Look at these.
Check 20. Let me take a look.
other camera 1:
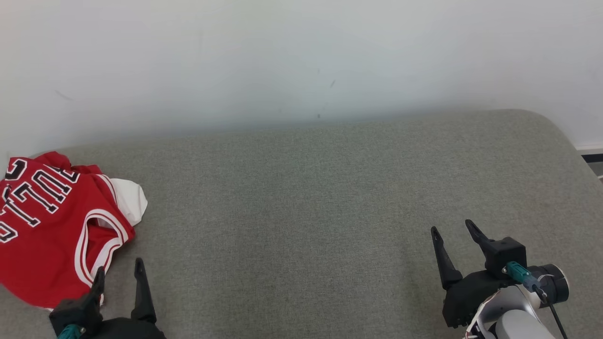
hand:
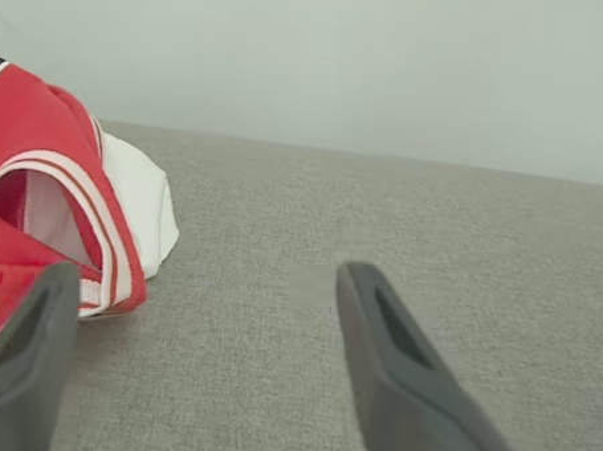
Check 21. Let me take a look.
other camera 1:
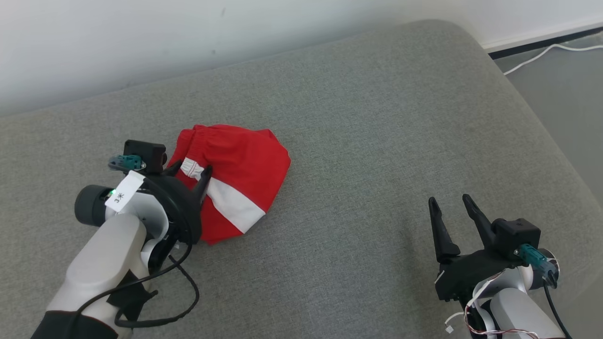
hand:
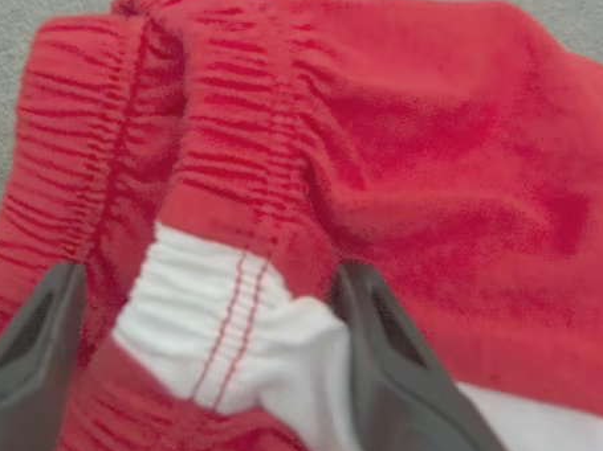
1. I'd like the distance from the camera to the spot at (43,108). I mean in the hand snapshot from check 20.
About 24.7 cm.
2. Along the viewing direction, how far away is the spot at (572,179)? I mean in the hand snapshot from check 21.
About 13.9 cm.
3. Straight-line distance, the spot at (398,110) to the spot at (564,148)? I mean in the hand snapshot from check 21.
About 3.6 cm.
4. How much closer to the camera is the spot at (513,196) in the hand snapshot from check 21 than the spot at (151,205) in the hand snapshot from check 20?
16.1 cm.
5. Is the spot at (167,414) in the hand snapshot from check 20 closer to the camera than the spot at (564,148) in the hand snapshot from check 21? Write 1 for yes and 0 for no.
0
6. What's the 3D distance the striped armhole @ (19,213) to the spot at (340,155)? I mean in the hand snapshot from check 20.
About 23.5 cm.
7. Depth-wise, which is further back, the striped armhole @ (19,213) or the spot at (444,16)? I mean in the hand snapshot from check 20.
The spot at (444,16).
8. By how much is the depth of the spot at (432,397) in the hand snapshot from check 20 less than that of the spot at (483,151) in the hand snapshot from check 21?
6.0 cm.
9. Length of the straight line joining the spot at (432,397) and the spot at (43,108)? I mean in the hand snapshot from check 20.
About 21.6 cm.
